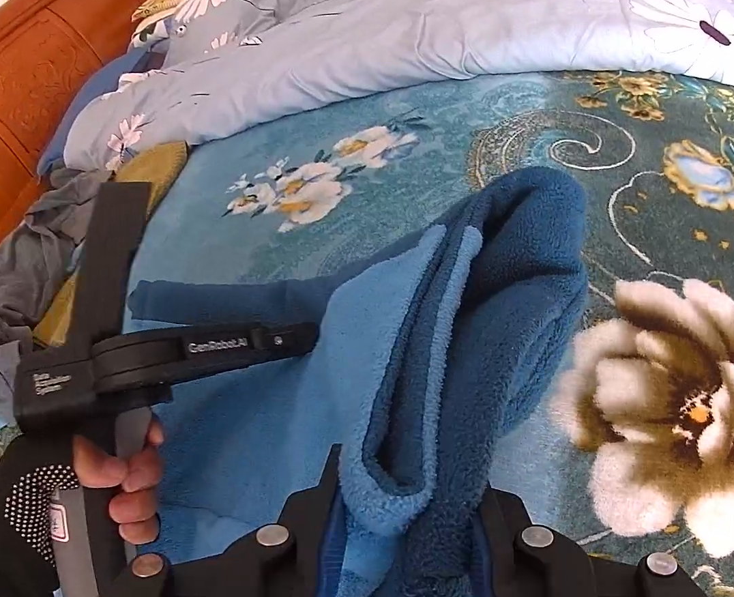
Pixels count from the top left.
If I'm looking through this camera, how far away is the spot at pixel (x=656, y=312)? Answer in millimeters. 209 mm
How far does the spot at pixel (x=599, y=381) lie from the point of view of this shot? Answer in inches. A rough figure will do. 8 in
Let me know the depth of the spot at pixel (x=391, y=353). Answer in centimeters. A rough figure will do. 13 cm
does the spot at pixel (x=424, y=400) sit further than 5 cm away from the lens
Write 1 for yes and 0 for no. 1
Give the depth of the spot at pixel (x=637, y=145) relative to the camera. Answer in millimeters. 292 mm
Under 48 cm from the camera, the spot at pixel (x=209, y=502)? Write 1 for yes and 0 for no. 1
